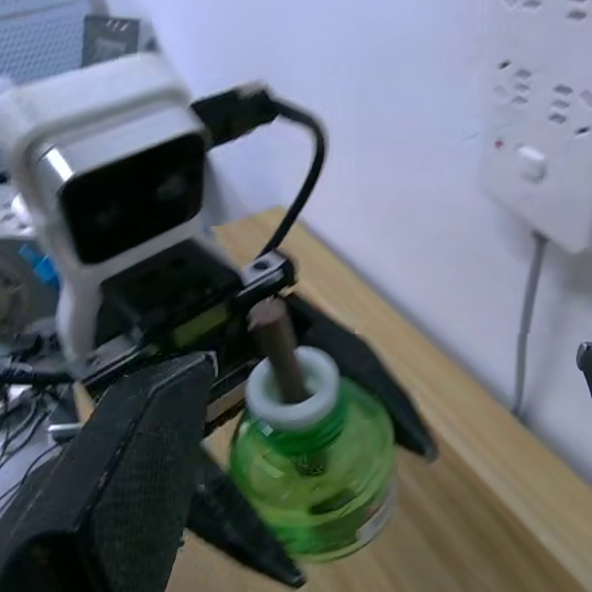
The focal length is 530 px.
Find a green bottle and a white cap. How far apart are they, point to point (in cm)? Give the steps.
Green bottle: at (311, 460), depth ≈ 12.9 cm
White cap: at (320, 372), depth ≈ 12.8 cm
Difference in the image plane ≈ 2.2 cm
Depth difference = 12.9 − 12.8 = 0.1 cm
Straight-line distance = √(difference in the image plane² + depth difference²) = √(2.2² + 0.1²) = 2.2 cm
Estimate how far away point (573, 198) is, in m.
0.23
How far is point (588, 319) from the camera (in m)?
0.30
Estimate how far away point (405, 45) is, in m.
0.35
